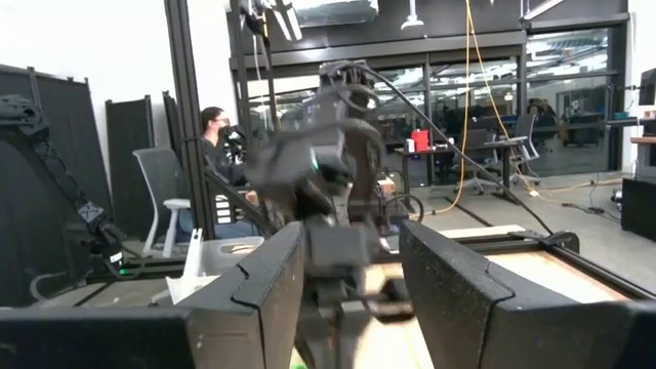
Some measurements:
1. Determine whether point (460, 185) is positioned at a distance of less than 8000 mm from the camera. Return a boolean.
true
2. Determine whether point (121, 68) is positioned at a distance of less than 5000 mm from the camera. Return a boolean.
true
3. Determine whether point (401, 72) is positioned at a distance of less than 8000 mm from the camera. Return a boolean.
true
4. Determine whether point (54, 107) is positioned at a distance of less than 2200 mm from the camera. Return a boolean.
false
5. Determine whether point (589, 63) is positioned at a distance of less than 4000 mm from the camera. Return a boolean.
false
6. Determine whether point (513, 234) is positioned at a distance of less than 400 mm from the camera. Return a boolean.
false
